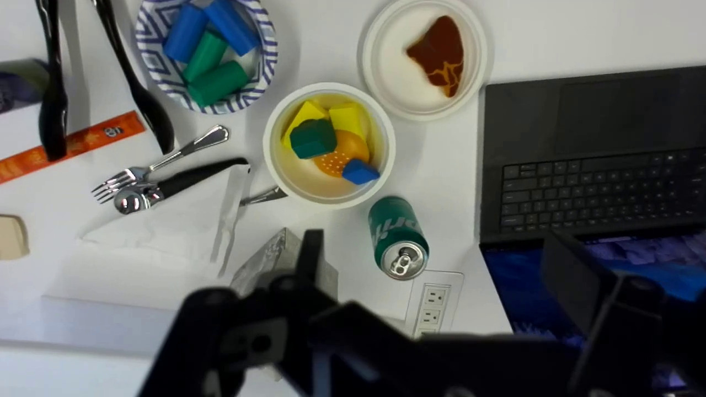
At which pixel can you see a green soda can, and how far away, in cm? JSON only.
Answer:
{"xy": [392, 220], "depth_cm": 51.0}

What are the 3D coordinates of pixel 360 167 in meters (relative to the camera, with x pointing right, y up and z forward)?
(0.005, 0.039, 0.484)

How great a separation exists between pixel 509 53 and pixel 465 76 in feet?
0.20

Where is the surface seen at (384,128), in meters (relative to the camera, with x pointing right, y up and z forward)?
(0.032, 0.085, 0.476)

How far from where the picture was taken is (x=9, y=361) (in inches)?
25.36

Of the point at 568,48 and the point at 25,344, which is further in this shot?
the point at 25,344

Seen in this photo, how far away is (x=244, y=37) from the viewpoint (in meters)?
0.45

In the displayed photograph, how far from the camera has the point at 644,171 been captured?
1.874 feet

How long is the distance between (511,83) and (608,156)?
0.18m

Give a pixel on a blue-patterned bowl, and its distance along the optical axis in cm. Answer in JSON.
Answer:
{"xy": [268, 61], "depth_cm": 45.3}

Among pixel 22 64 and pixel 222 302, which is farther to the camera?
pixel 22 64

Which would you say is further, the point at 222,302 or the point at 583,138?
the point at 583,138

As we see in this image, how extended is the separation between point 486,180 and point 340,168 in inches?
8.28

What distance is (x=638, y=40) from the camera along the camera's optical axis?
0.51 meters

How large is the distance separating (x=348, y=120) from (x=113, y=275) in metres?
0.43

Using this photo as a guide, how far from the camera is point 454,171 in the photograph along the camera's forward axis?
565mm

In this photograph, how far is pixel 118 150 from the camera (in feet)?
1.72

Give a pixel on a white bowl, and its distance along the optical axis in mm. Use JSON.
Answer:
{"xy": [274, 166], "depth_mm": 486}

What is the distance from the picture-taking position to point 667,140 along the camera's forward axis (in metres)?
0.56

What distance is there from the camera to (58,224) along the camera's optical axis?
0.56 meters
